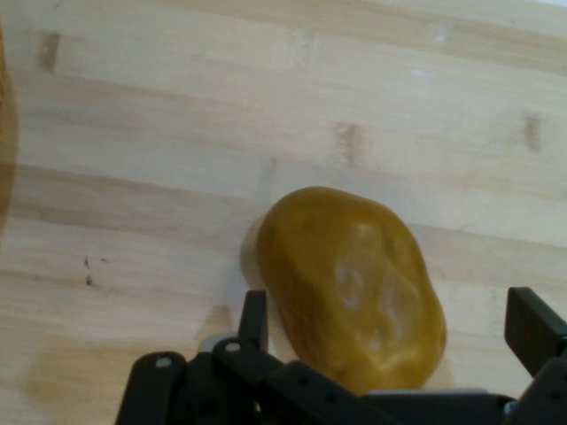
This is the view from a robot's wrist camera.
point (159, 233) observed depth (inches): 10
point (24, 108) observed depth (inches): 10
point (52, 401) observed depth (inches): 9
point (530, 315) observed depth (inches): 6
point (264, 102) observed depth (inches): 11
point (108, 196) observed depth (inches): 10
